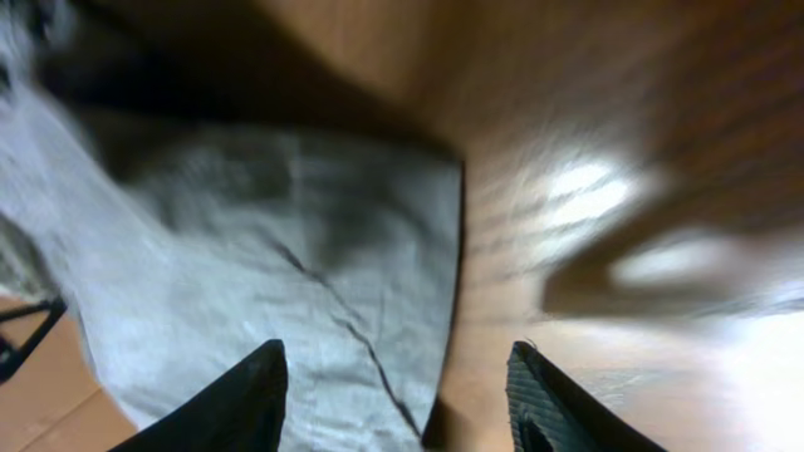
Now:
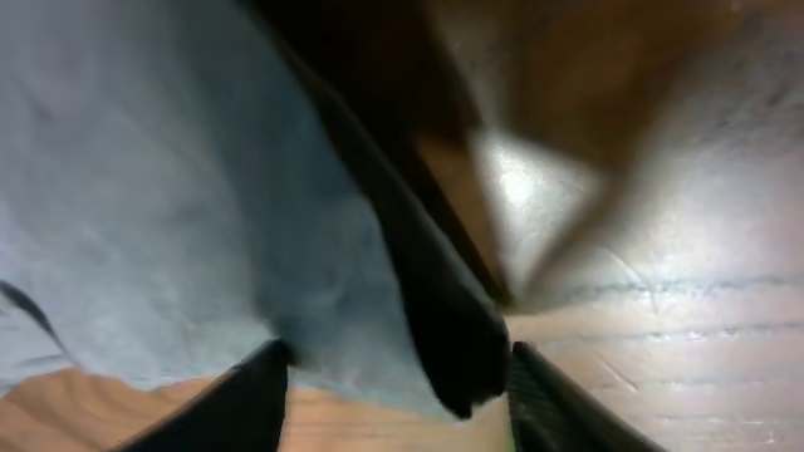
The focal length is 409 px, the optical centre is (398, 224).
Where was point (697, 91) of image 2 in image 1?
out of view
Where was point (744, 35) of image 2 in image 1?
out of view
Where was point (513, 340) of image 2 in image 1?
on the gripper
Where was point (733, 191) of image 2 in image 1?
out of view
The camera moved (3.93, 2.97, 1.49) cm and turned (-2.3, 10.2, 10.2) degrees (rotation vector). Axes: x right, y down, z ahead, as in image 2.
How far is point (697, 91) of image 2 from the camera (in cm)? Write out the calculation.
In image 1: out of view, so can't triangulate
Depth ≈ 6.1 cm
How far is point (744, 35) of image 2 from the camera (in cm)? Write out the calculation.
In image 1: out of view, so can't triangulate
Depth ≈ 5.5 cm
